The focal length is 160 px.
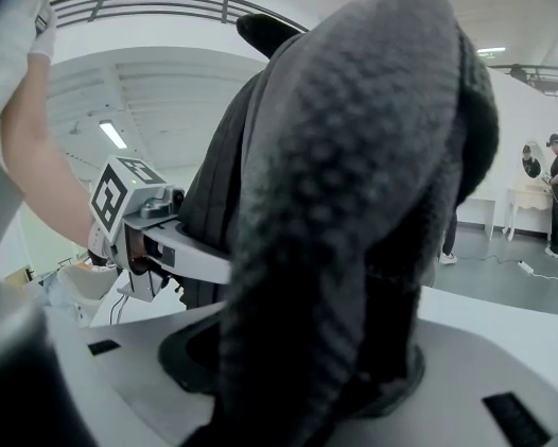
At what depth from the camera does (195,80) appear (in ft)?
4.739

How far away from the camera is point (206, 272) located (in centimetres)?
13.0

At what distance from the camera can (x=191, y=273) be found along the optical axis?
0.430ft

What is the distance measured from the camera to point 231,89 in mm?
1801
